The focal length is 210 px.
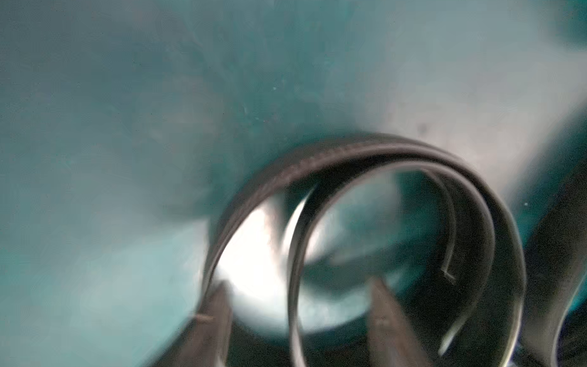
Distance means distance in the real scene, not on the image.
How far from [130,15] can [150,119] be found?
1.61 inches

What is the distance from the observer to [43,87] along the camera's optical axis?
0.090 m

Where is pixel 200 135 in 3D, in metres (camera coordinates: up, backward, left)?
(0.023, -0.109, 0.048)

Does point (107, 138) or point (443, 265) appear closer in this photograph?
point (107, 138)

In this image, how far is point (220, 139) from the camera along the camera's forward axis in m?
0.111

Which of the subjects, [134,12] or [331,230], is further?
[331,230]

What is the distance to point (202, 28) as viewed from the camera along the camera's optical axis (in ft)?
0.315

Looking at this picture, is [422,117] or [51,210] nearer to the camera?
[51,210]

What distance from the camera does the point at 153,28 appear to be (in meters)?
0.092

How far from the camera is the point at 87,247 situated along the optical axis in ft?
0.367

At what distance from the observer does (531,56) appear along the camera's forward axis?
138 millimetres

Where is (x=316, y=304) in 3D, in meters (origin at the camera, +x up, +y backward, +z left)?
(-0.083, -0.159, -0.016)

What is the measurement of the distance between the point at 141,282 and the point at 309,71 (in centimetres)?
14.6

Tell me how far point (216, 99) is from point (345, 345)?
0.627 ft

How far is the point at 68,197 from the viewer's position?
103 millimetres

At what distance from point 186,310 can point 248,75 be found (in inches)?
5.35

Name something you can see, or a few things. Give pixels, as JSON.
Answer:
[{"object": "loosely coiled belt", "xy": [352, 152]}]

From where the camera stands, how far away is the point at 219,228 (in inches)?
4.89
